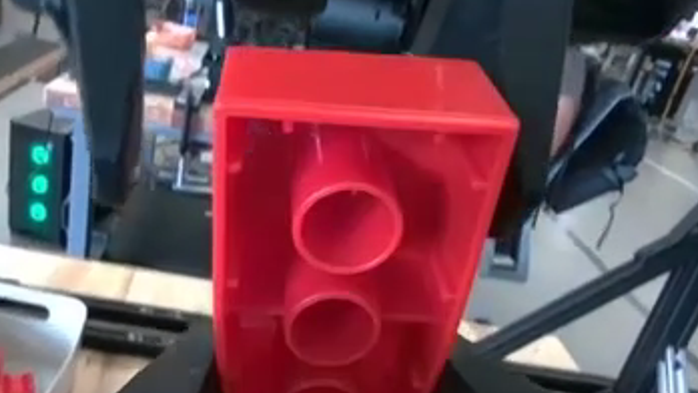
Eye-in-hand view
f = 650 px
(1) Tell me the distance between the camera and the spot at pixel x=582, y=293. Give it in inches.
Solution: 27.0 inches
(2) Which is closer to the camera if you compare the spot at pixel x=668, y=295 and the spot at pixel x=233, y=143?
Solution: the spot at pixel x=233, y=143
(3) Compare the depth of the spot at pixel x=15, y=349 and the spot at pixel x=307, y=345; which is closer to the camera?
Solution: the spot at pixel x=307, y=345
(4) Check whether the distance from the camera to the spot at pixel x=199, y=357 exceeds 2 inches.
Solution: yes
